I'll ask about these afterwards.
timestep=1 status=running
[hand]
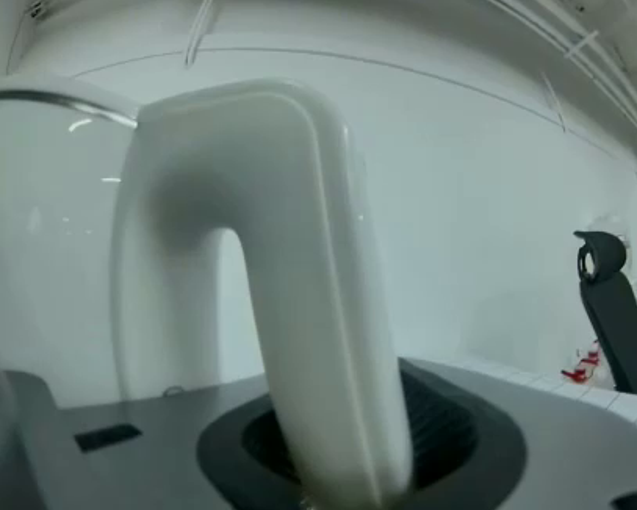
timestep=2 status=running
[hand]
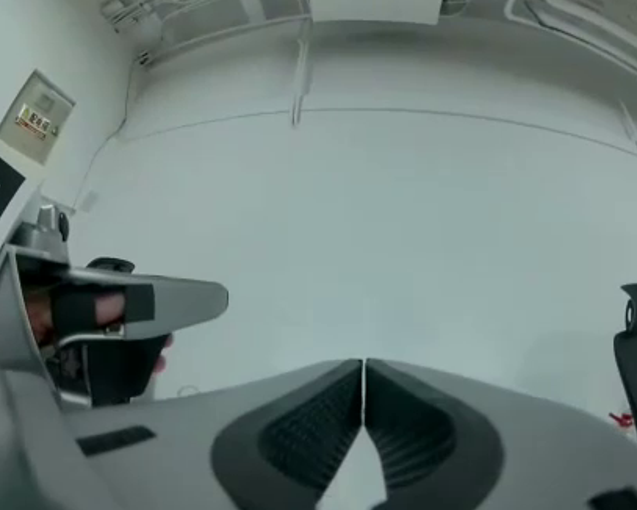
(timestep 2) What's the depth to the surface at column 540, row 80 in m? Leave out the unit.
0.937
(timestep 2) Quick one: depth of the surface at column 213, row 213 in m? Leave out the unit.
1.264
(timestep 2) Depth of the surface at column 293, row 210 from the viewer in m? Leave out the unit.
1.141
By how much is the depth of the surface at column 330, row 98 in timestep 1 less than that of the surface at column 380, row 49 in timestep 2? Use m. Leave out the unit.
0.372
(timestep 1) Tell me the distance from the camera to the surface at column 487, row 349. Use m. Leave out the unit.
0.790
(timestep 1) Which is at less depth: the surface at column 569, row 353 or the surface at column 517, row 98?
surface at column 569, row 353
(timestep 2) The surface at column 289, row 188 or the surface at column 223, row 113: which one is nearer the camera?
surface at column 289, row 188
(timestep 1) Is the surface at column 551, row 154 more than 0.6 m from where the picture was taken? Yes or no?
yes
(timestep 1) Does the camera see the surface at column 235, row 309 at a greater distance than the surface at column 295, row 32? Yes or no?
no
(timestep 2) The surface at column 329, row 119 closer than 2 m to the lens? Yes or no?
yes
